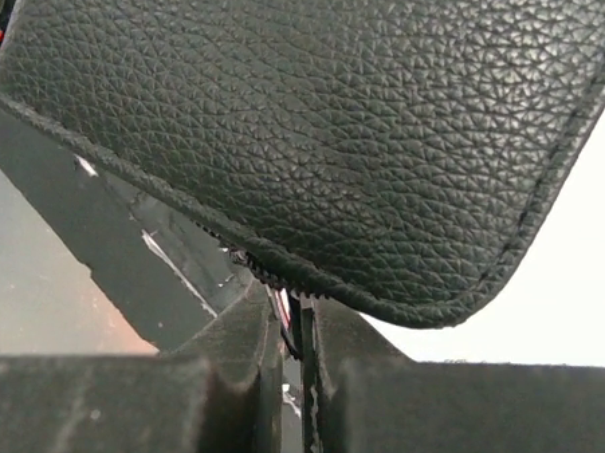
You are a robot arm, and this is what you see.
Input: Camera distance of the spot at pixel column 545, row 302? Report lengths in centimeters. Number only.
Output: 37.5
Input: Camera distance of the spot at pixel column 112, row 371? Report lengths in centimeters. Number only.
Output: 3.4
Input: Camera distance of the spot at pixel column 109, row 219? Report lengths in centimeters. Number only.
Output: 40.7
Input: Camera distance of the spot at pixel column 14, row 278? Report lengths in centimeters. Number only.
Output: 41.6
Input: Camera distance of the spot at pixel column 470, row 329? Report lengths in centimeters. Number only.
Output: 38.1
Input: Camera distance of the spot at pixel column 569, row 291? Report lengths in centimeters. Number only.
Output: 37.3
